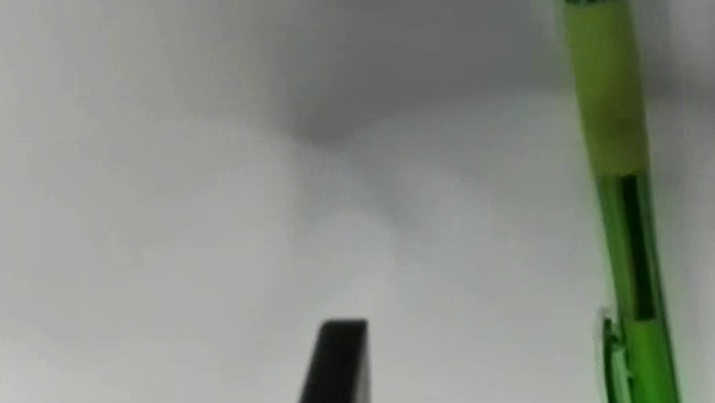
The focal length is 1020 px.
Along the camera's viewing axis, the green pen @ (617,95) is 6.9 inches out.
Between the point at (102,302) and the point at (685,174), the lens is nearest to the point at (685,174).
From the lens, the point at (345,271) is about 8.2 inches away.
Between the point at (438,381) and the point at (476,32), the more distant from the lens is the point at (438,381).
